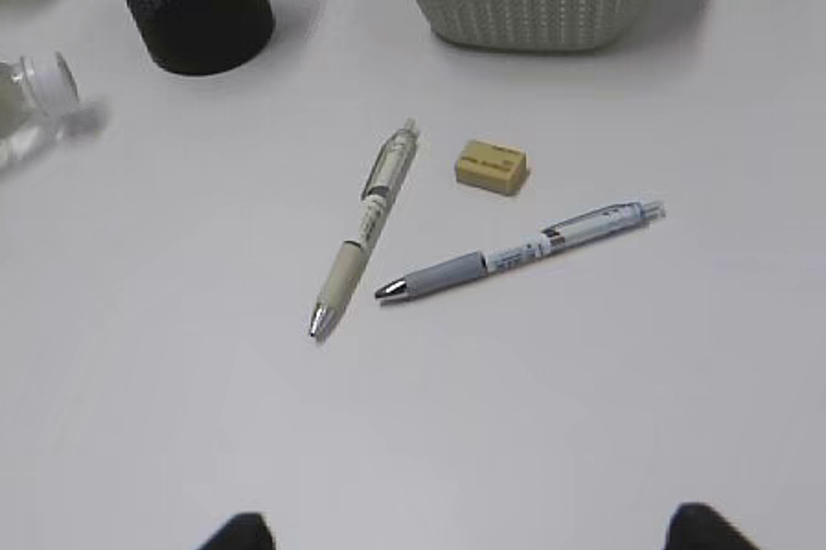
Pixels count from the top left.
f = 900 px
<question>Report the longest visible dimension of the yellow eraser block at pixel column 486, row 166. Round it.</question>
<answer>0.04m.</answer>
